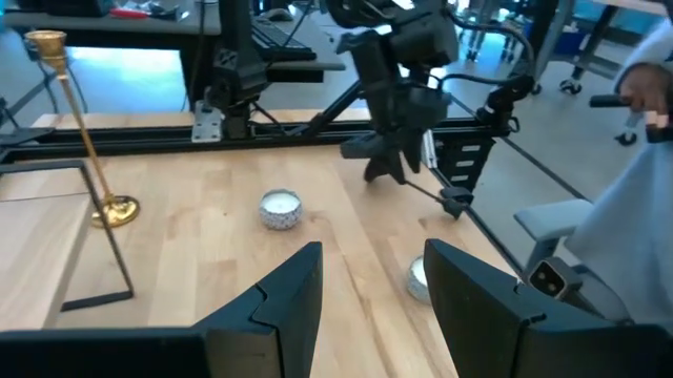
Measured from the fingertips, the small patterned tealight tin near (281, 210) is thirty-nine centimetres away.
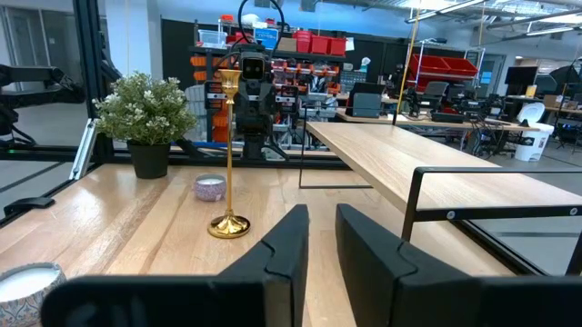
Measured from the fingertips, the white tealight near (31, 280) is thirty-four centimetres away.
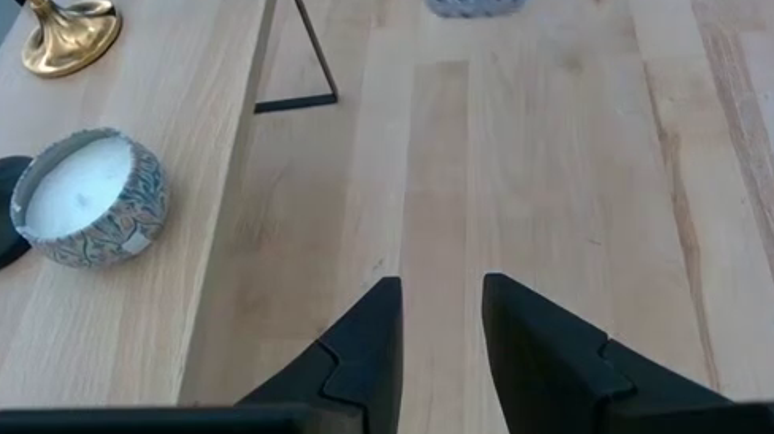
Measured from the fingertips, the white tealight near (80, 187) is eighteen centimetres away.
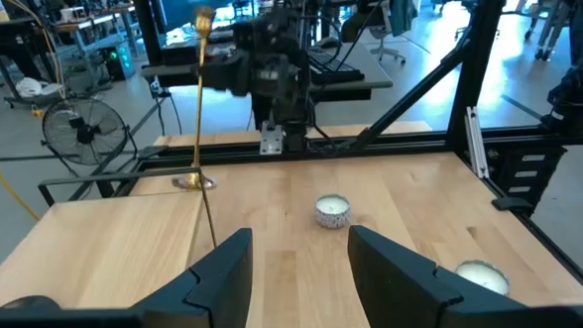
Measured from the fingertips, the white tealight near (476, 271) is forty-one centimetres away.
